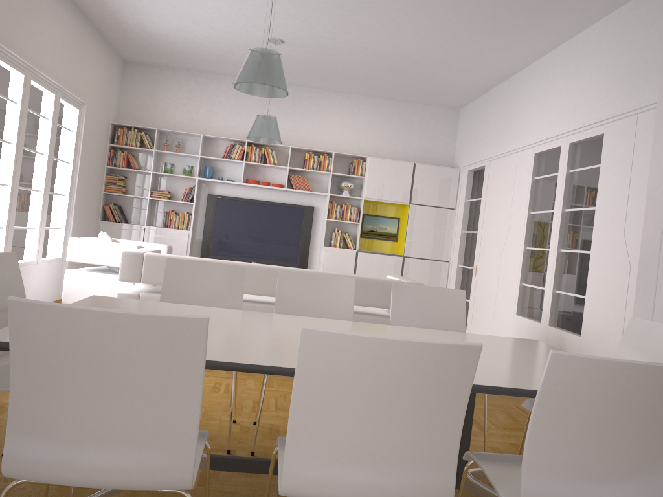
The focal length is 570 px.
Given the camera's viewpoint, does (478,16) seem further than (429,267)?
No

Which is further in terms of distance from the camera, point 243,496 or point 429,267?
point 429,267

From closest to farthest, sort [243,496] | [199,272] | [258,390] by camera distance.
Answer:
1. [243,496]
2. [199,272]
3. [258,390]

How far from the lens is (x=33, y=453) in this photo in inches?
56.2

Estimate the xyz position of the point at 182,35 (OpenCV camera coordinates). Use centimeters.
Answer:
(-189, -256, 732)

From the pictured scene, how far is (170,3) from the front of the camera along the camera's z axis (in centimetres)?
627

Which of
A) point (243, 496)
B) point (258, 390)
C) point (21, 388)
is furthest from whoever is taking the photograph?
point (258, 390)

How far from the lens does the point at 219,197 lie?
8.85 m

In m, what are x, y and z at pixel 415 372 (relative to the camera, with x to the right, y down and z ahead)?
(0.21, 0.35, 1.46)

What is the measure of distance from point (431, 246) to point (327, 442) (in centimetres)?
767

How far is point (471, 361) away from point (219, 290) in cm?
216

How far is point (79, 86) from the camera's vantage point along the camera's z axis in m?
7.05

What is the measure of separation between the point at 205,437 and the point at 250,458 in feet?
2.24

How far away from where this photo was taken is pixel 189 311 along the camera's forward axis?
2770mm

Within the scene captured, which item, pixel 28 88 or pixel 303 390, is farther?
pixel 28 88

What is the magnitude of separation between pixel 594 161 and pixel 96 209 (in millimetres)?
6533

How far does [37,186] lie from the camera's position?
6.24 meters

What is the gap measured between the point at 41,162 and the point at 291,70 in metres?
3.66

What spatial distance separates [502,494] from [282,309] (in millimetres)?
1904

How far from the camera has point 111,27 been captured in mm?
7319

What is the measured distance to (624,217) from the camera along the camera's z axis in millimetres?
4709

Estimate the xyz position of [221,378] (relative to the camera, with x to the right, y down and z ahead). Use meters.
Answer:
(-0.83, 1.08, 4.34)

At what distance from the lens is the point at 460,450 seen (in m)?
2.52
